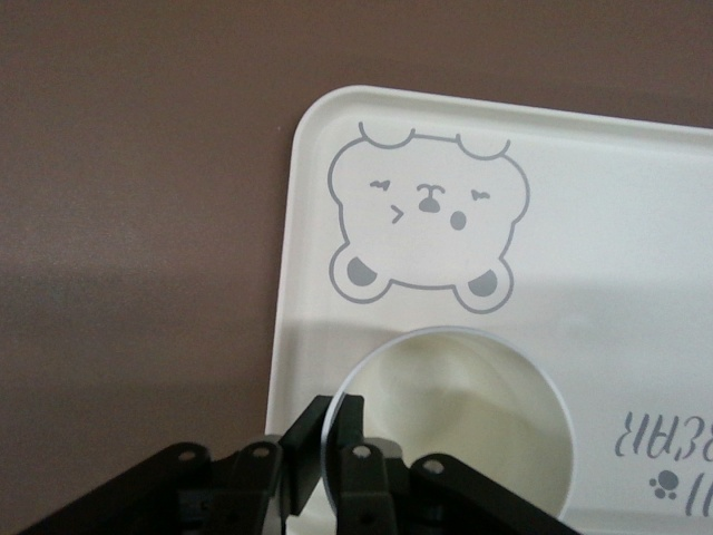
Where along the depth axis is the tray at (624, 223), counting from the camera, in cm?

Approx. 22.9 cm.

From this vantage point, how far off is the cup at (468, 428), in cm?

Approx. 20.3 cm.

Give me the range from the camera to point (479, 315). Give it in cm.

Approx. 22.1 cm.

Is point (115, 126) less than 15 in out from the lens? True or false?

True.

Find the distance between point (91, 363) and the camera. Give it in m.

Approx. 0.209 m.

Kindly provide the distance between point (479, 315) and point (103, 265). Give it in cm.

Approx. 18.9 cm.

